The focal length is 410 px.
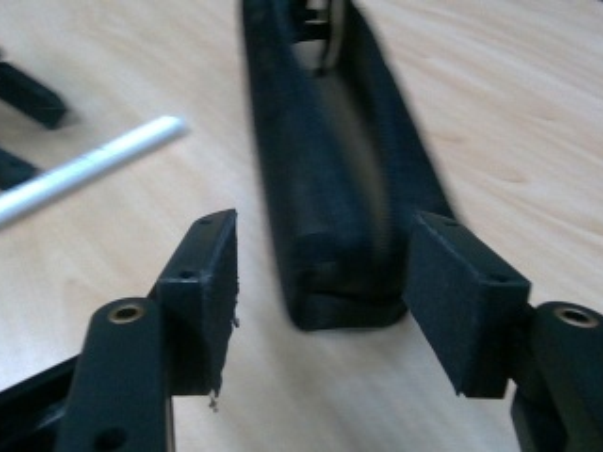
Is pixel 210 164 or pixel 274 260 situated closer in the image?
pixel 274 260

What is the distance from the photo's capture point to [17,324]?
0.565ft

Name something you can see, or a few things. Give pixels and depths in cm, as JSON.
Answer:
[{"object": "open black case", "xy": [336, 159], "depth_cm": 14.3}]

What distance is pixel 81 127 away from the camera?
25.4 centimetres

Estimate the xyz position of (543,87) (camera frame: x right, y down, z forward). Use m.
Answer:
(0.168, -0.097, 0.292)

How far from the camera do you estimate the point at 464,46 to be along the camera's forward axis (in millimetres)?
324

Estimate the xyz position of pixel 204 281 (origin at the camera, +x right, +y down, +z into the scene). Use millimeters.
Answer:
(-17, 10, 70)

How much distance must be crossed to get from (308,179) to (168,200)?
0.107 meters

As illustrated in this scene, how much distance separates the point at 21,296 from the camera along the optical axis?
0.180 metres

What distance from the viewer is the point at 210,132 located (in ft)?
0.829

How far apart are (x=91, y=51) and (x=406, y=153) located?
0.280 m

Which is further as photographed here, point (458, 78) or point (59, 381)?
point (458, 78)

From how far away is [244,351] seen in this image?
0.555 feet

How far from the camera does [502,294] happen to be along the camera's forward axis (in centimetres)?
7.2

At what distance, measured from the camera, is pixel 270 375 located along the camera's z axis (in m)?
0.163

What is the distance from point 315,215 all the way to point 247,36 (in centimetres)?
13.1

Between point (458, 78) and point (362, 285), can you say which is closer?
point (362, 285)

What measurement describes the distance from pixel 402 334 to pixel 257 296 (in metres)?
0.065
